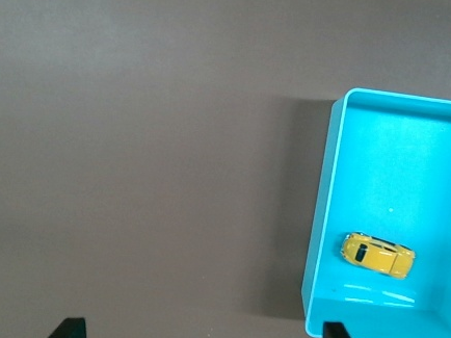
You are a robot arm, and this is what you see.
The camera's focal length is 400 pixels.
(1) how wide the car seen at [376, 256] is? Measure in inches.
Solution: 1.7
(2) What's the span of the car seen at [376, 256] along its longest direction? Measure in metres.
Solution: 0.104
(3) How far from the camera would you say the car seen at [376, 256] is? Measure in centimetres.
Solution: 58.2
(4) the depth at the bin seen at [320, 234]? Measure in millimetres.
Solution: 502
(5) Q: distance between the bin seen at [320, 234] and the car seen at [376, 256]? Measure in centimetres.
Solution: 13.4
